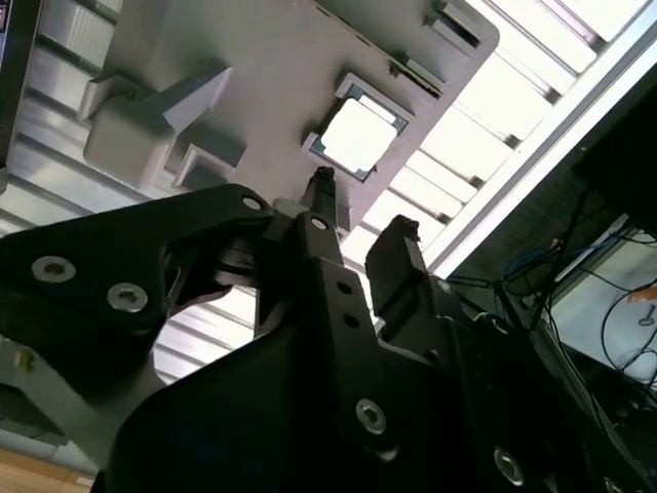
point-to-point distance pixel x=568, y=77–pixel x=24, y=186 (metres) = 0.43
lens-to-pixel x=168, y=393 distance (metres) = 0.06
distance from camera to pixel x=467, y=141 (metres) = 0.31
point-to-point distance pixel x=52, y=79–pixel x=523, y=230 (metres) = 1.32
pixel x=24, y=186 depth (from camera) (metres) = 0.34
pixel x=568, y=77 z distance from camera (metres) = 0.28
